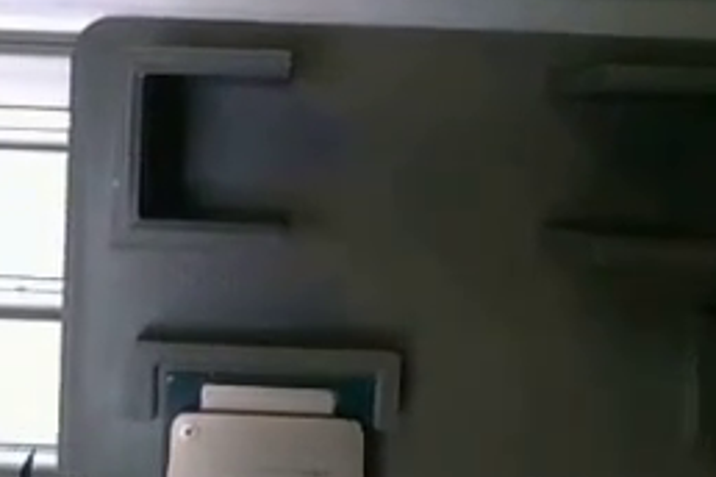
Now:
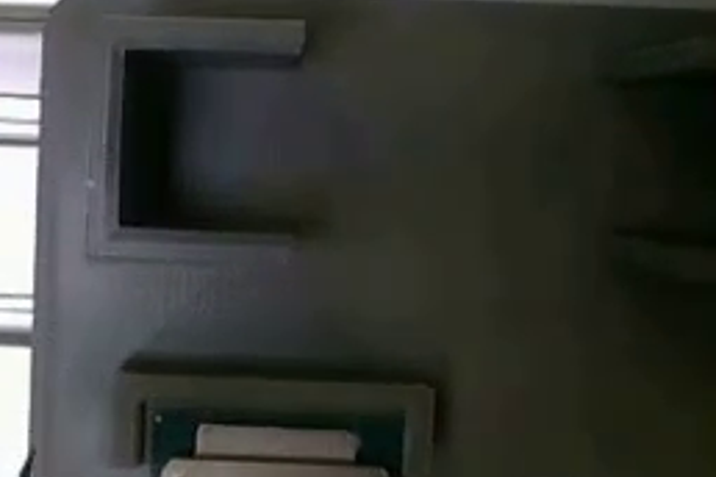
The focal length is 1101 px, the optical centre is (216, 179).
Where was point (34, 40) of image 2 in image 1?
[64, 61]
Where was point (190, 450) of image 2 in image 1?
[196, 406]
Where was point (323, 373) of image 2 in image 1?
[308, 342]
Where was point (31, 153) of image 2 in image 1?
[62, 158]
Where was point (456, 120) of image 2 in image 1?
[420, 130]
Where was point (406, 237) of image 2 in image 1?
[378, 228]
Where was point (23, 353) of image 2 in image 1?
[54, 327]
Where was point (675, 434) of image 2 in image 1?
[605, 394]
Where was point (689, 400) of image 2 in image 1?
[617, 366]
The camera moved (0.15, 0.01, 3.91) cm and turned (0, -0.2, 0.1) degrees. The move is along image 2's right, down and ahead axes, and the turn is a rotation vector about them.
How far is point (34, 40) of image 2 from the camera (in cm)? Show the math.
In image 1: (64, 61)
Lens distortion: small
Corrected for the turn = (64, 61) rotated by (0, 0.2, -0.1) degrees = (68, 61)
Parallax in x = 68 − 34 = 34 px
Pixels from centre = 68 − 216 = -148 px
Depth = (focal length × move right − pixels from centre × move ahead) ÷ parallax = (1101 × 0.15 − (-148) × 3.91) ÷ 34 = (165.15 − (-578.68)) ÷ 34 = 743.83 ÷ 34 = 21.9 cm
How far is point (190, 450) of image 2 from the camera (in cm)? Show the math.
In image 1: (196, 406)
Lens distortion: small
Corrected for the turn = (196, 406) rotated by (0, 0.2, -0.1) degrees = (200, 406)
Parallax in y = 406 − 450 = -44 px
Pixels from centre = 406 − 179 = 227 px
Depth = (focal length × move down − pixels from centre × move ahead) ÷ parallax = (1101 × 0.01 − 227 × 3.91) ÷ (-44) = (11.01 − 887.57) ÷ (-44) = -876.56 ÷ (-44) = 19.9 cm
